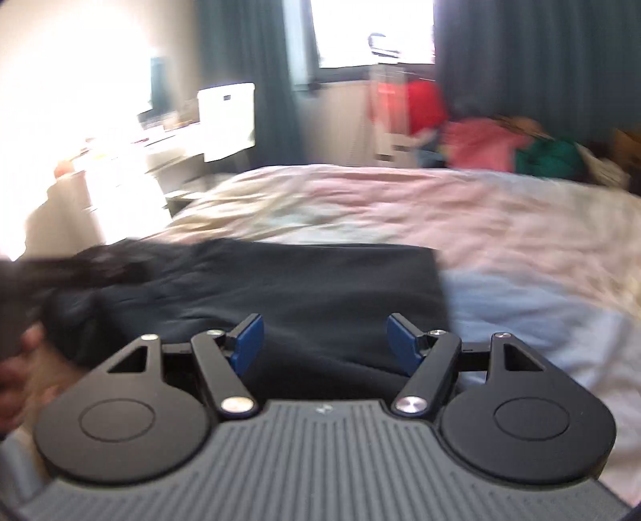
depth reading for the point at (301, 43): 1596 millimetres
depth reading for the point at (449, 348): 82 millimetres
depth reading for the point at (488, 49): 1126 millimetres
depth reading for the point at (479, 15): 1037 millimetres
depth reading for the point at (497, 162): 1073 millimetres
